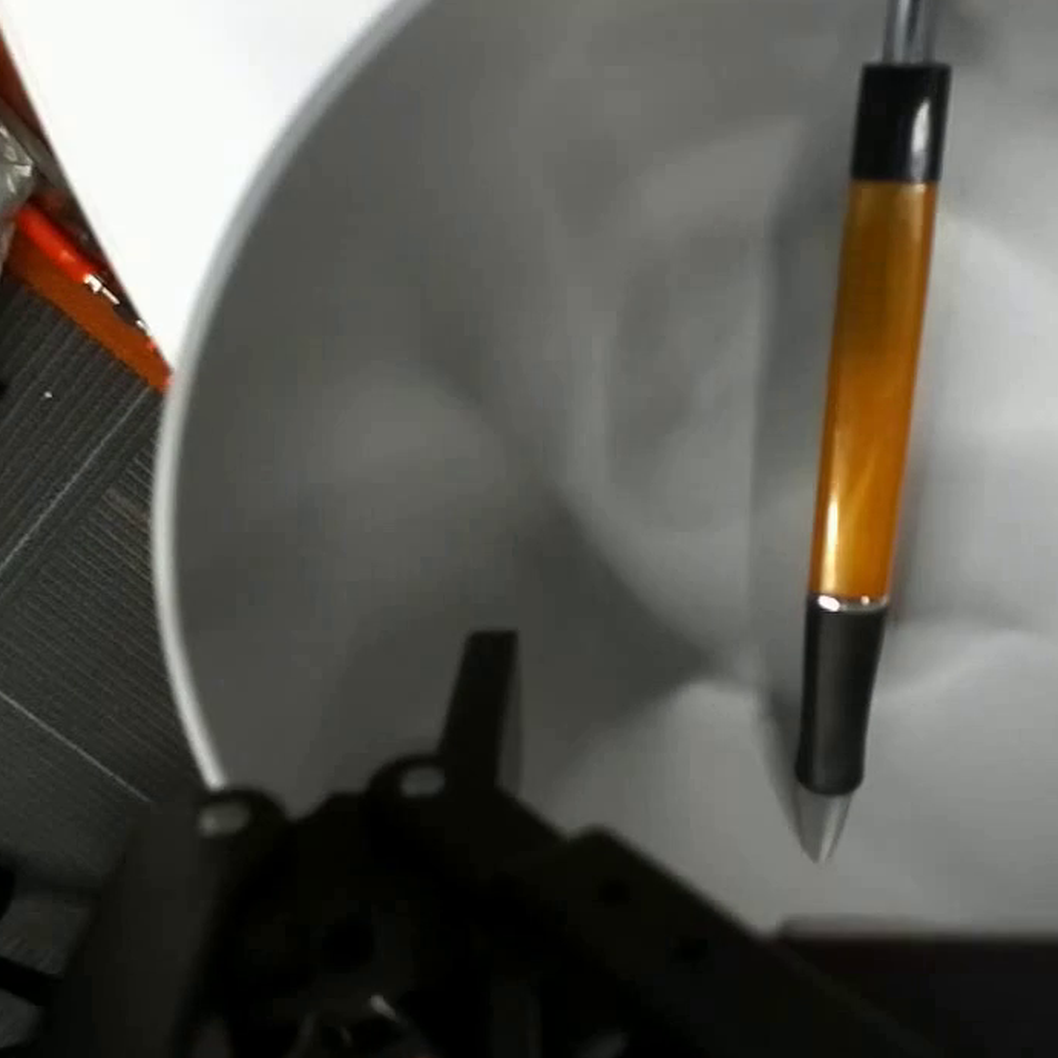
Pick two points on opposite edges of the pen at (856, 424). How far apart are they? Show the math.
True size ≈ 1.2 cm
Edges: (823, 421), (910, 430)
Size in pixels = √((910 - 823)² + (430 - 421)²) = 87 px
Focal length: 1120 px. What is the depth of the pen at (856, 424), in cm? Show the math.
Distance from the camera = focal length × true size / size in pixels = 1120 × 1.2 / 87 = 15.4 cm
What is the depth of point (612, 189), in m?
0.153
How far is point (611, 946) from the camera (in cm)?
8.5
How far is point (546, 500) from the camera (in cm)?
17.2
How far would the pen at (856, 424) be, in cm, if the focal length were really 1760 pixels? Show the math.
Distance from the camera = focal length × true size / size in pixels = 1760 × 1.2 / 87 = 24.3 cm
